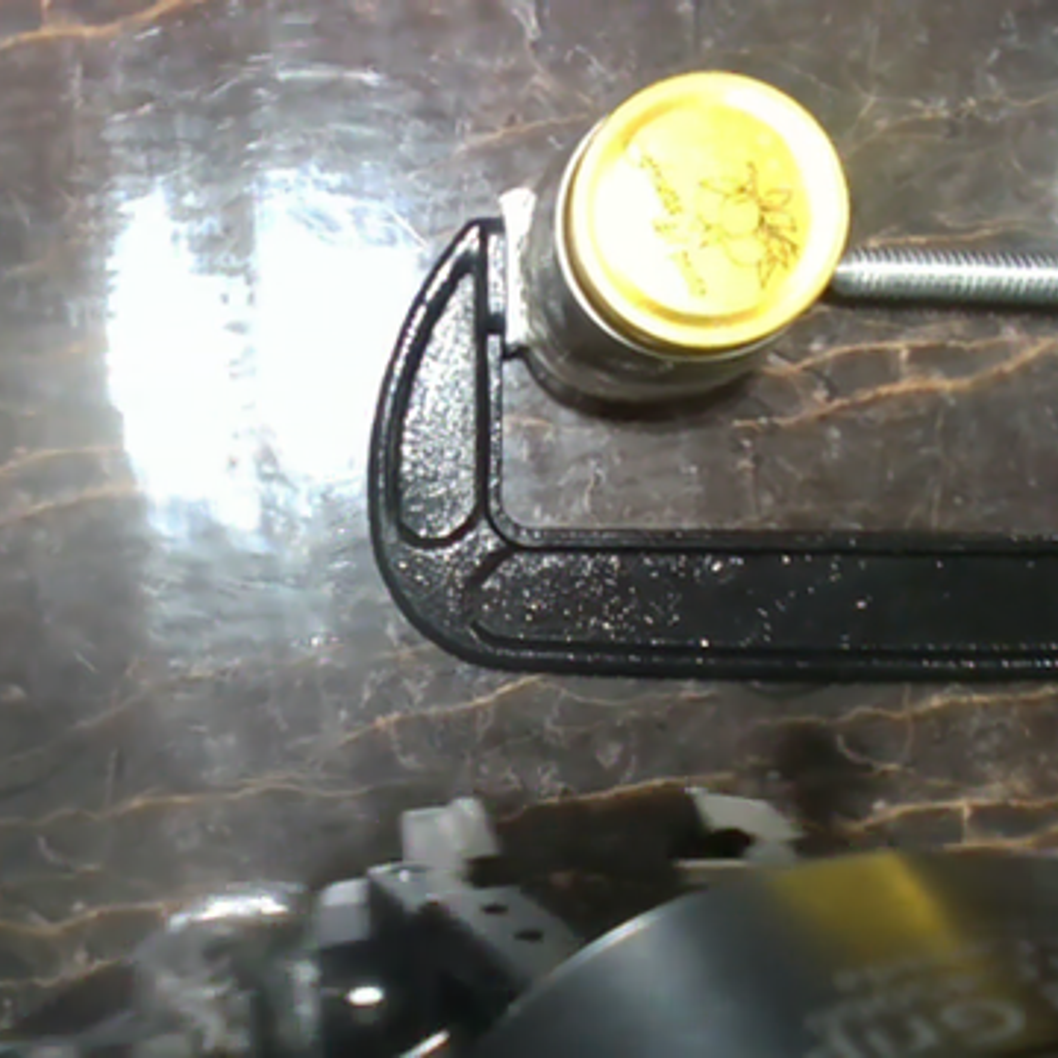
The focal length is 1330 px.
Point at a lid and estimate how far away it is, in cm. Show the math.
Location: (706, 189)
Edge pixels: (579, 282), (829, 145)
Size in the image = √((829 - 579)² + (282 - 145)²) = 285 px
Real size ≈ 7.1 cm
Depth = focal length × real size / size in the image = 1330 × 7.1 / 285 = 33.1 cm
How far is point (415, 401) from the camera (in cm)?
42.2
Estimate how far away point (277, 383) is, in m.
0.429
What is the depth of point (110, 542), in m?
0.429
